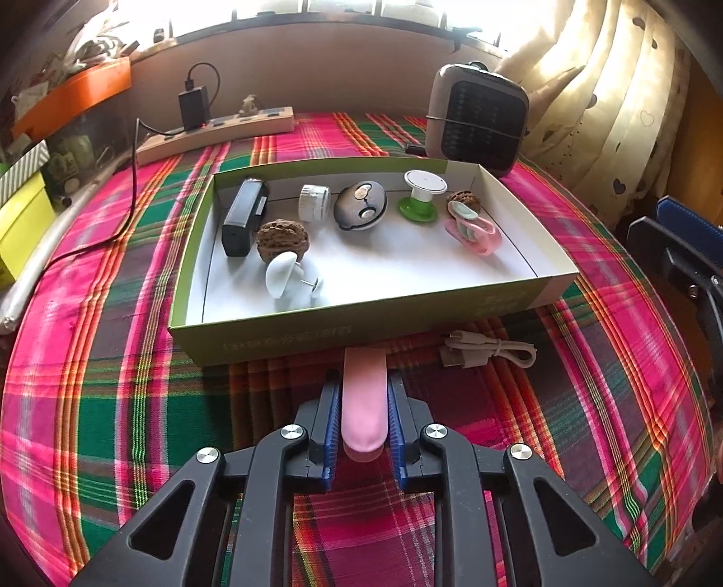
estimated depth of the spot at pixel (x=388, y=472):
10.6 centimeters
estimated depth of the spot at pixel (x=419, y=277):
17.5 centimeters
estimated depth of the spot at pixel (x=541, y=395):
13.2 centimeters
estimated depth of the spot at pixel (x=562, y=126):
41.0 centimeters
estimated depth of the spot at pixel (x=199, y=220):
14.6 centimeters
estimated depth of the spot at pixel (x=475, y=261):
19.1 centimeters
